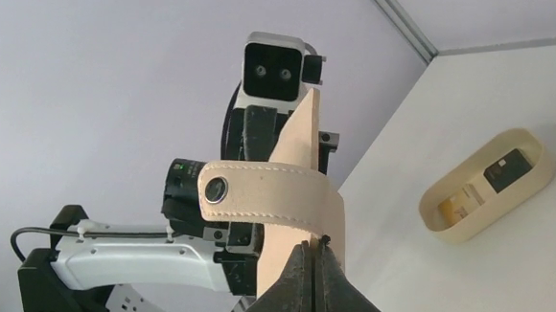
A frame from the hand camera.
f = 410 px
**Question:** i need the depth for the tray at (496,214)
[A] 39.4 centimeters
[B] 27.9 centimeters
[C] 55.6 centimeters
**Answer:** C

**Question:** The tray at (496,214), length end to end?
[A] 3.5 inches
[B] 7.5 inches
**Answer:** B

